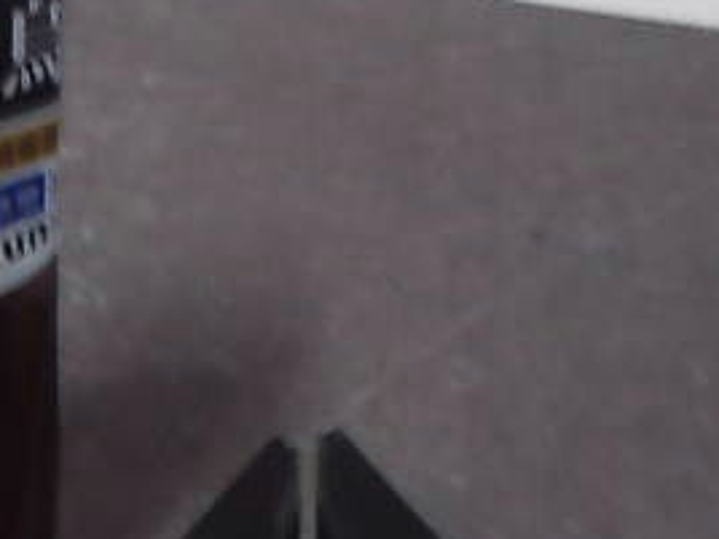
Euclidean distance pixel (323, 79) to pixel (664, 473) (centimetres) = 27.6
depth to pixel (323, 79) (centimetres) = 56.6
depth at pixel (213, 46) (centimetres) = 57.8
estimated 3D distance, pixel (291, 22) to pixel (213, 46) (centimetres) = 6.0
